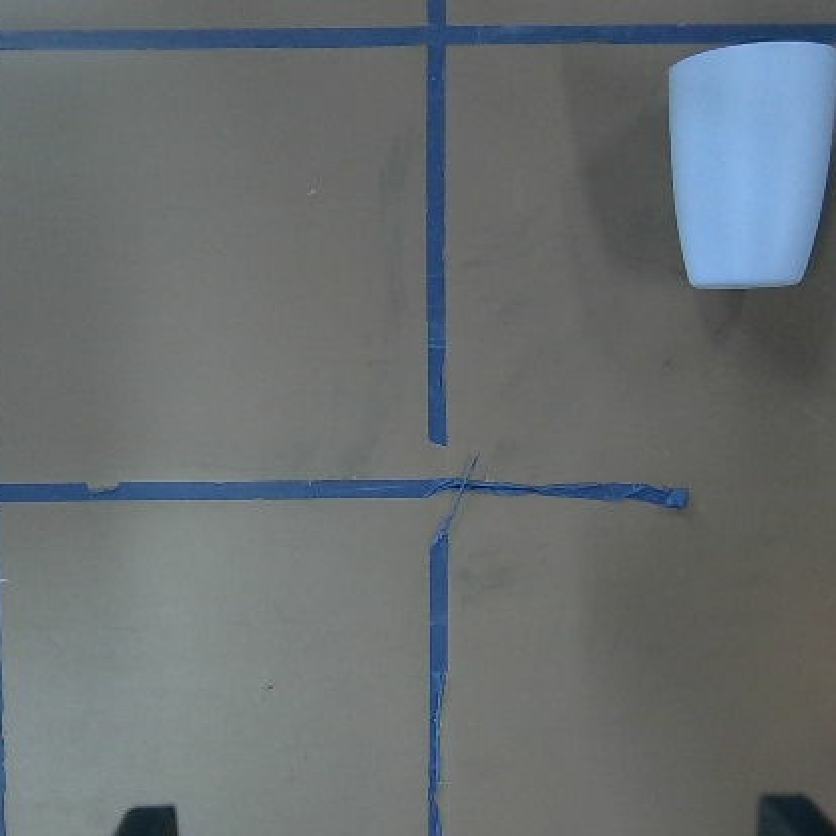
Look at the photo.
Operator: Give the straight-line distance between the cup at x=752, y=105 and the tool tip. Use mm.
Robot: It measures 383 millimeters.
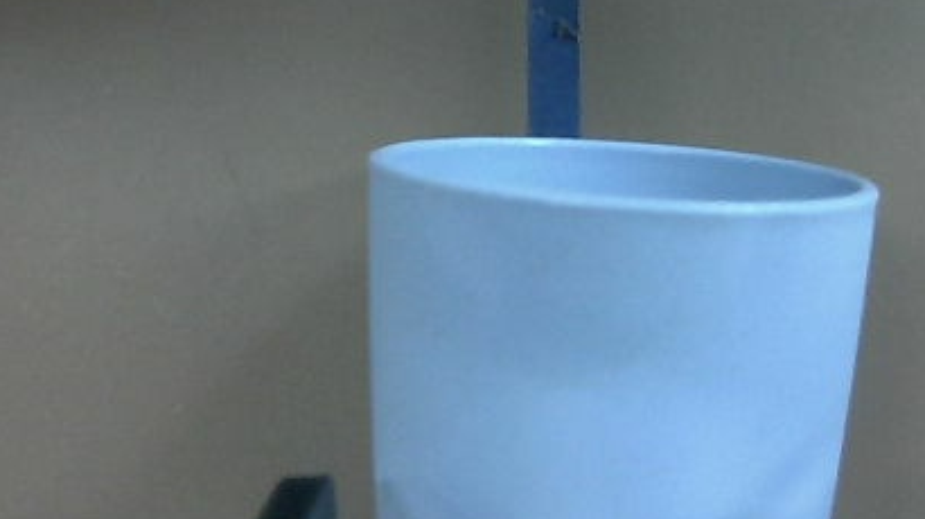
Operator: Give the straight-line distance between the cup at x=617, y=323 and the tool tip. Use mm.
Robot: It measures 30 millimeters.
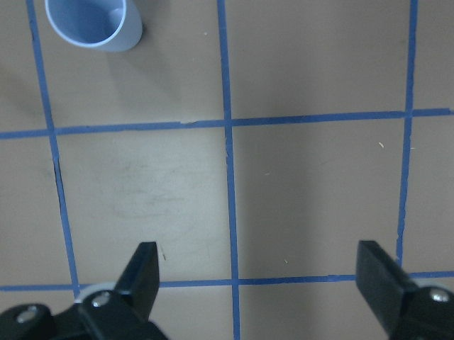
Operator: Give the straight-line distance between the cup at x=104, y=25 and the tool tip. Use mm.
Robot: It measures 386 millimeters.
